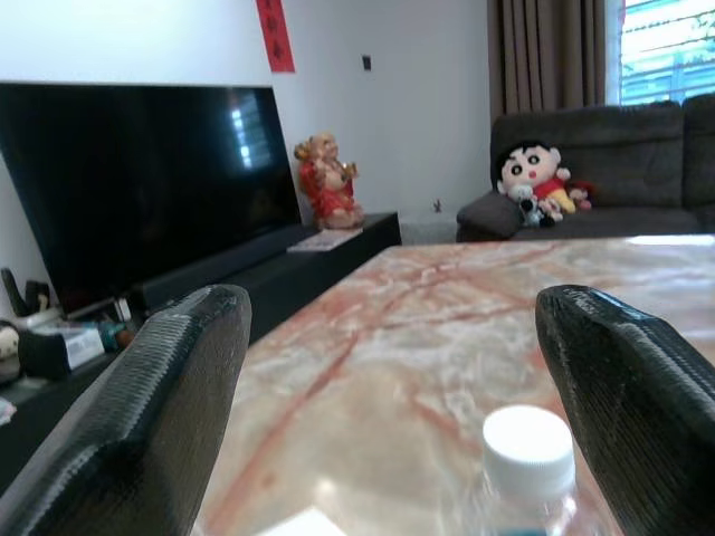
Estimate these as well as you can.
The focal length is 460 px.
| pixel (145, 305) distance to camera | 49.9 in |
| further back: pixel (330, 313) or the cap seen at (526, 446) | pixel (330, 313) |
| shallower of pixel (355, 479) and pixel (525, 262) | pixel (355, 479) |
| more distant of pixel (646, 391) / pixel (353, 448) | pixel (353, 448) |
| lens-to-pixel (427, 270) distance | 29.8 in |
